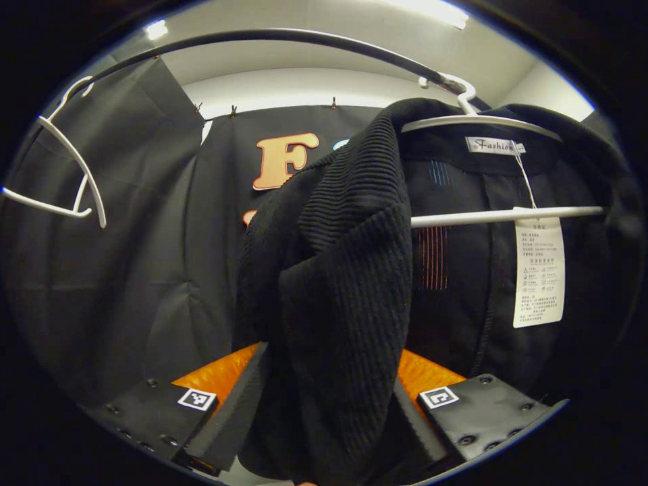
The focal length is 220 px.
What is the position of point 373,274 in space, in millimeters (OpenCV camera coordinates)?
(21, 15, 88)

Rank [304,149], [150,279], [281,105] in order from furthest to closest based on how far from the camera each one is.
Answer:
[281,105] → [304,149] → [150,279]

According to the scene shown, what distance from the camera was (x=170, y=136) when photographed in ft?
2.204

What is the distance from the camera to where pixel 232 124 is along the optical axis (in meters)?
0.949

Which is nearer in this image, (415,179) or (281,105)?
(415,179)

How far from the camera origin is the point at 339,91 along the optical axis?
1.286m

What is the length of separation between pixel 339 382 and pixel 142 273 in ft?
2.678

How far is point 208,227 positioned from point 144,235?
295 millimetres

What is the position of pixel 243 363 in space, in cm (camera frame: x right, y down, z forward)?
(-4.4, 7.5, 9.6)

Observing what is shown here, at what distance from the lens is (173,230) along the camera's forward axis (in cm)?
72.5

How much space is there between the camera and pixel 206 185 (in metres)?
0.854

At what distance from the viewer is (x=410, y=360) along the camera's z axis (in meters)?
0.094

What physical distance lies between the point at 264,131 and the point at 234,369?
3.644 feet

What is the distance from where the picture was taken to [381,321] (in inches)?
3.20

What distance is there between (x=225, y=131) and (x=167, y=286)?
92.7 cm

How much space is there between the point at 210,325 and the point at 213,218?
525mm

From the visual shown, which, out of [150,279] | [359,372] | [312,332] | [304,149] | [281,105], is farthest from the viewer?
[281,105]

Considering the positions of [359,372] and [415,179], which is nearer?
[359,372]

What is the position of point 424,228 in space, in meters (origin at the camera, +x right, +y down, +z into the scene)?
(0.067, -0.011, 0.132)

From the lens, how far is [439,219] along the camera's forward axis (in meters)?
0.124

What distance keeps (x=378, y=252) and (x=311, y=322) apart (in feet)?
0.165

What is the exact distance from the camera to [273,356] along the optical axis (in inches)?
4.72
